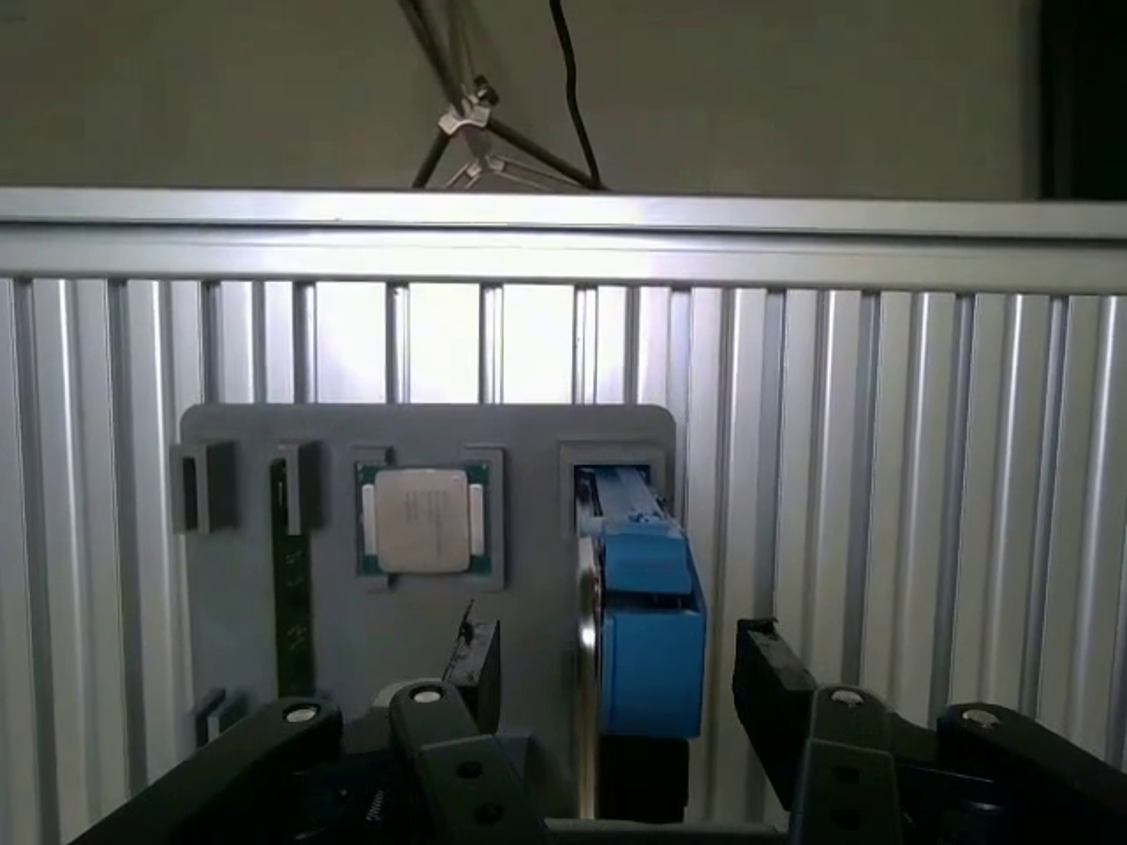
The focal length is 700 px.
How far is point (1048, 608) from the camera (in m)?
0.300
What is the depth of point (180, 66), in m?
1.038
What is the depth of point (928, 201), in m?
0.286
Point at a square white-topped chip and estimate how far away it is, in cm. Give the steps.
Location: (419, 502)
Edges: (421, 469), (421, 573)
Size in pixels = 573 - 469 = 104 px
True size ≈ 4.1 cm
Distance = focal length × true size / size in pixels = 700 × 4.1 / 104 = 27.6 cm
